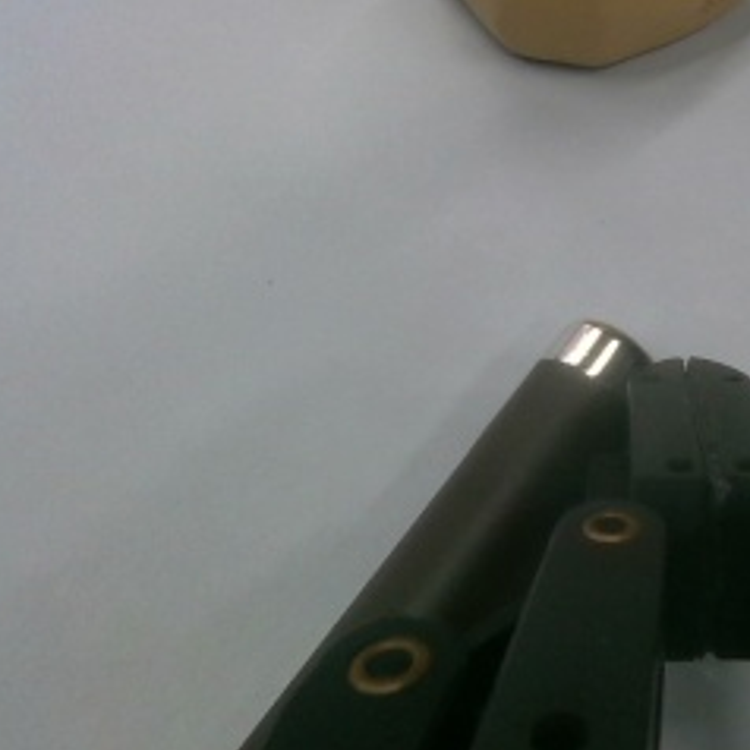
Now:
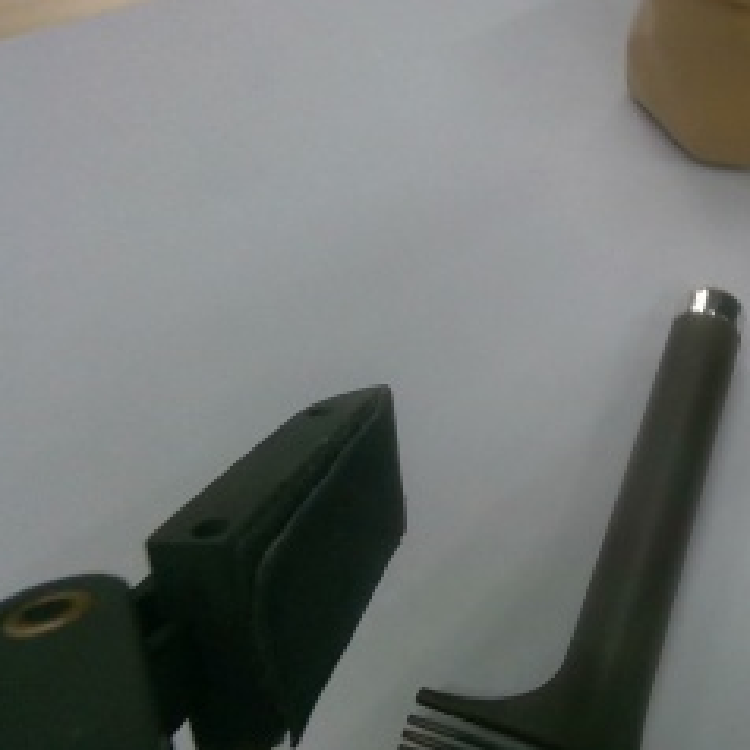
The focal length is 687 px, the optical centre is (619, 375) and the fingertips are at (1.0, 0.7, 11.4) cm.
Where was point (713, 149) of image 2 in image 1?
[543, 45]
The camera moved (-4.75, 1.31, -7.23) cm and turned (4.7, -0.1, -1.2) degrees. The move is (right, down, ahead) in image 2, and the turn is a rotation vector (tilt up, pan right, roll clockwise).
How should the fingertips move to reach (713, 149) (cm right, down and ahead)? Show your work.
Same point in image 1: (543, 45)
Lens distortion: small
Without the rotation = (543, 45) rotated by (-4.7, 0.1, 1.2) degrees = (553, 110)
Shift in x = 553 - 713 = -160 px
Pixels from centre = 553 - 619 = -66 px
Depth = (focal length * move right - pixels from centre * move ahead) / shift = (687 * (-4.75) - (-66) * (-7.23)) / (-160) = (-3263.25 - 477.18) / (-160) = -3740.43 / (-160) = 23.4 cm
Right of the camera = (x - centre x) * depth / focal length = (713 - 619) * 23.4 / 687 = 3.2 cm
Down from the camera = (y - centre y) * depth / focal length = (149 - 375) * 23.4 / 687 = -7.7 cm
From the fingertips = (right, down, depth) - fingertips = (3.2, -7.7, 23.4) - (1.0, 0.7, 11.4) = (2.2, -8.4, 12.0) cm
Is that point where the fingertips would close? no
